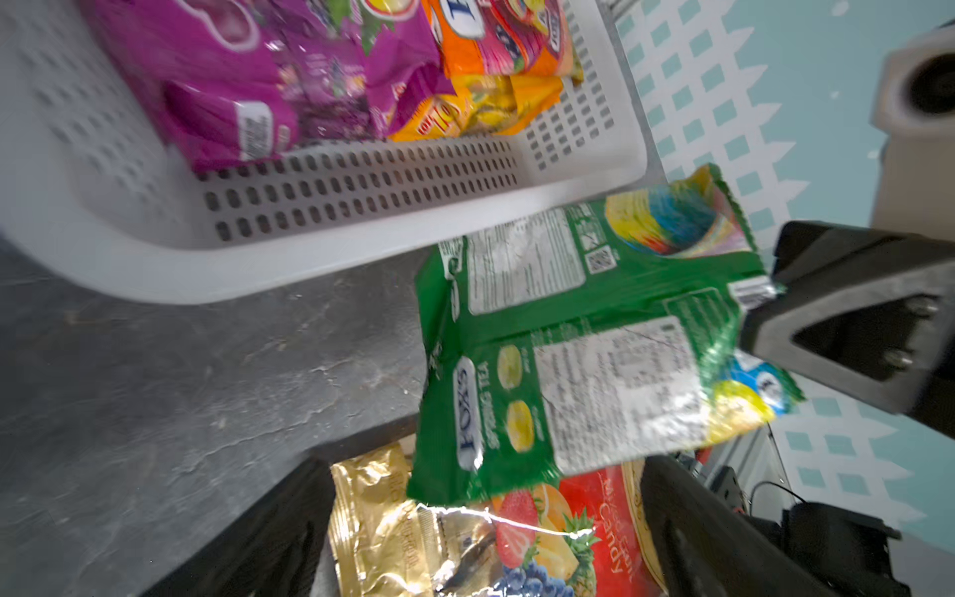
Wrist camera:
I'd like to know the width of the green candy bag.
Looks like 6.0 inches.
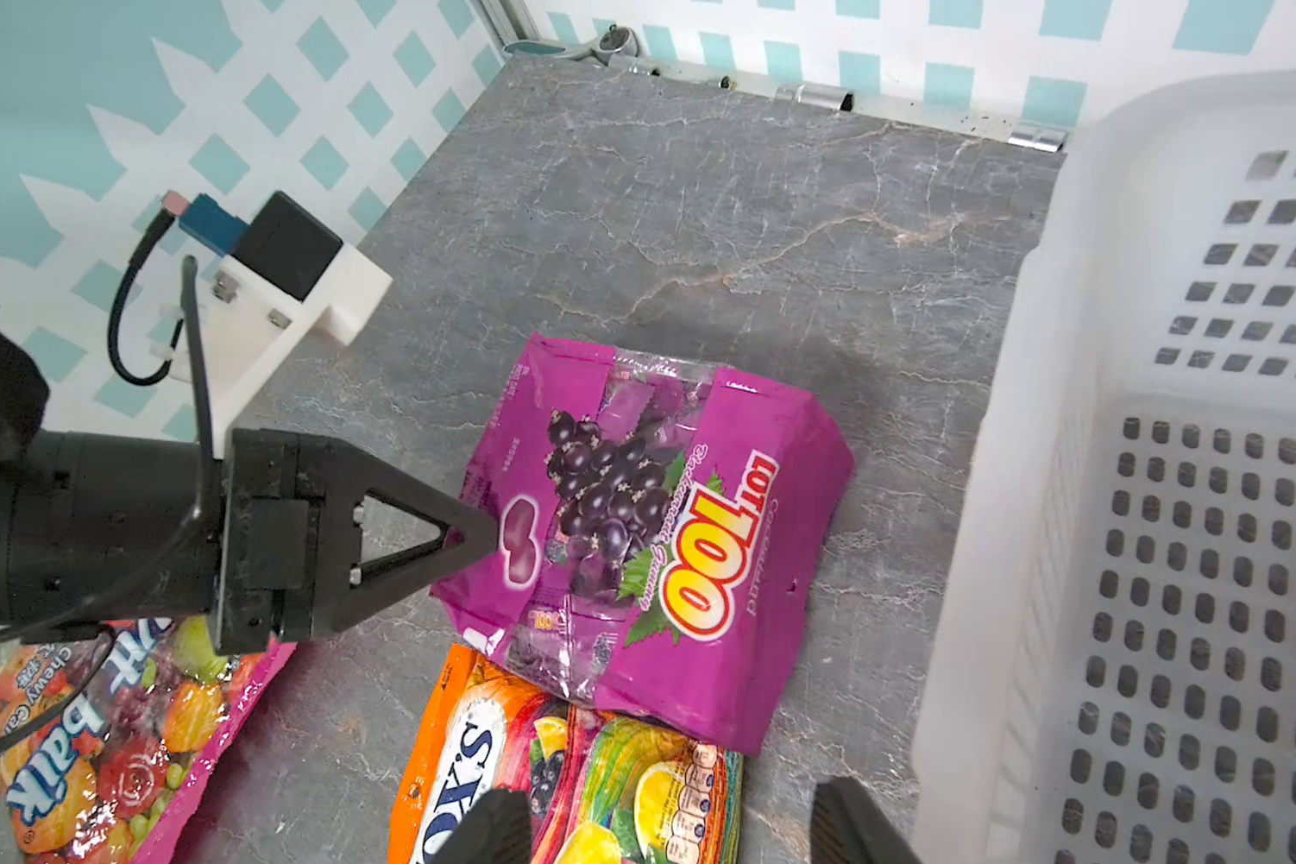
I'd like to know the width of the purple candy bag.
Looks like 6.4 inches.
